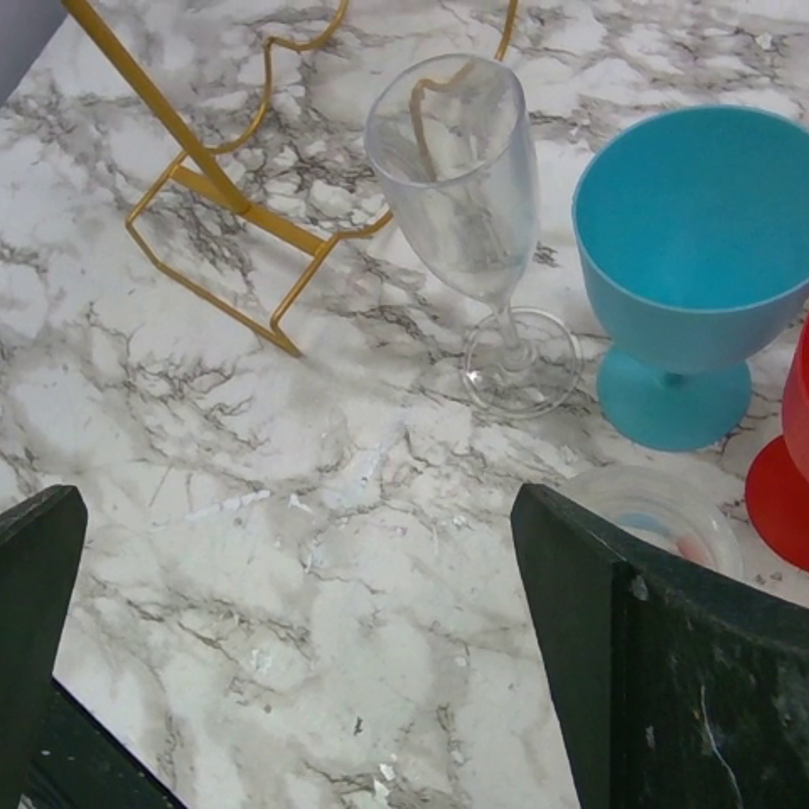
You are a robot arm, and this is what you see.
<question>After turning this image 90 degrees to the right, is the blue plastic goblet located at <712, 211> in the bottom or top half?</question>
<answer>Bottom.</answer>
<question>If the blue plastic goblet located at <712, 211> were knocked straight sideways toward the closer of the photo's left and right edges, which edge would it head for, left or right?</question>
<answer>Right.</answer>
